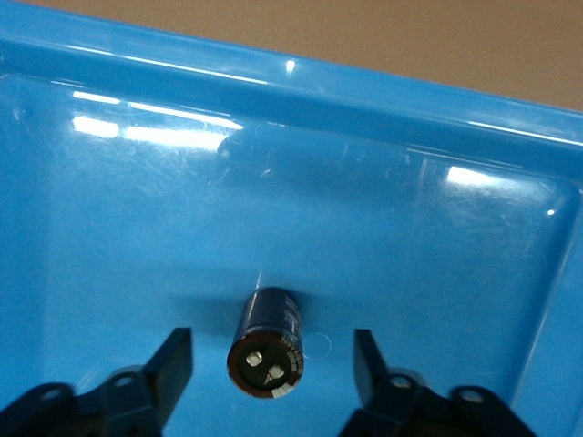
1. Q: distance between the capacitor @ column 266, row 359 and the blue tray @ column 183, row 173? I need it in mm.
Roughly 93 millimetres.
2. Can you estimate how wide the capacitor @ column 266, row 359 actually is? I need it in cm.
It's about 2.7 centimetres across.
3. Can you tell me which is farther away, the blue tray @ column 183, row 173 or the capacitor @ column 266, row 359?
The farther one is the blue tray.
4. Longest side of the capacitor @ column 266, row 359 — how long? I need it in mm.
52 millimetres end to end.
